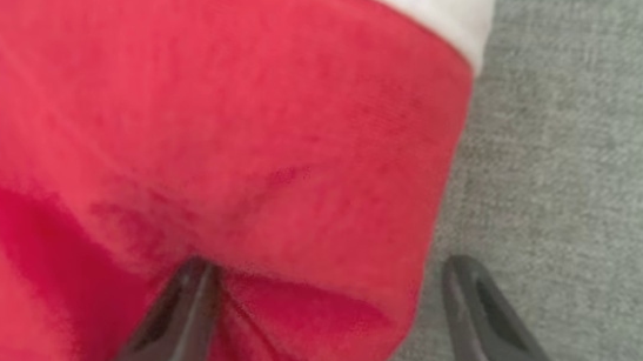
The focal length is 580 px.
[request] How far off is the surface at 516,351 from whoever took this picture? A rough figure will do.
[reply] Somewhere near 8 centimeters.
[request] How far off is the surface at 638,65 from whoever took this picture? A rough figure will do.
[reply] Somewhere near 9 centimeters.
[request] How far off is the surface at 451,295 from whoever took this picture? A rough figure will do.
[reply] Somewhere near 9 centimeters.
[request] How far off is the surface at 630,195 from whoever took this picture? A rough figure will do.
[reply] Somewhere near 9 centimeters.
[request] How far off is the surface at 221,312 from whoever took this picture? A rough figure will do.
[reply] Somewhere near 10 centimeters.
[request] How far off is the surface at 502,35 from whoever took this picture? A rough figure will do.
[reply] Somewhere near 10 centimeters.
